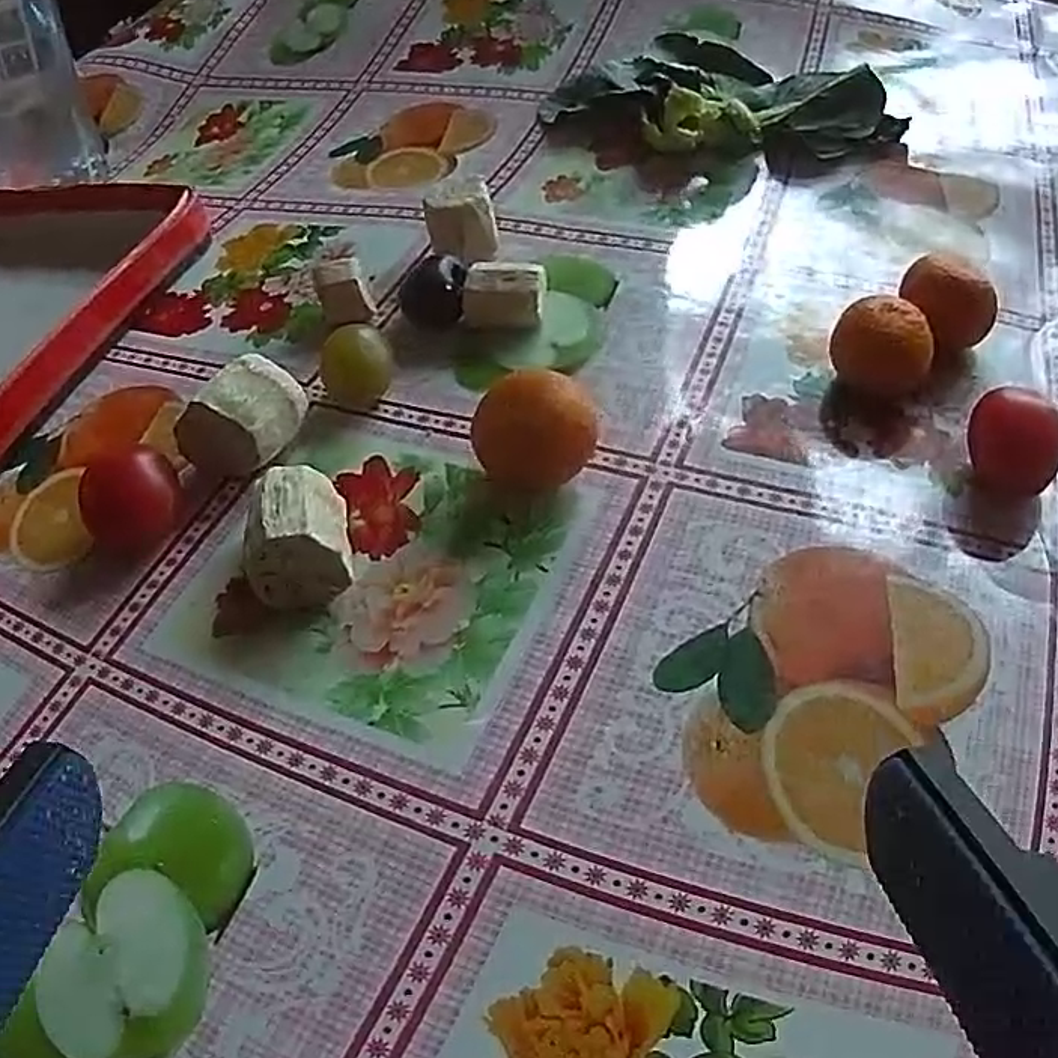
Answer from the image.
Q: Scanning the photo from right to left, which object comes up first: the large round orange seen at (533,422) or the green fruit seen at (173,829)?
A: The large round orange.
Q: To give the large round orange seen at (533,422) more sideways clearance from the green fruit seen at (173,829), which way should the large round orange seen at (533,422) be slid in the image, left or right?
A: Right.
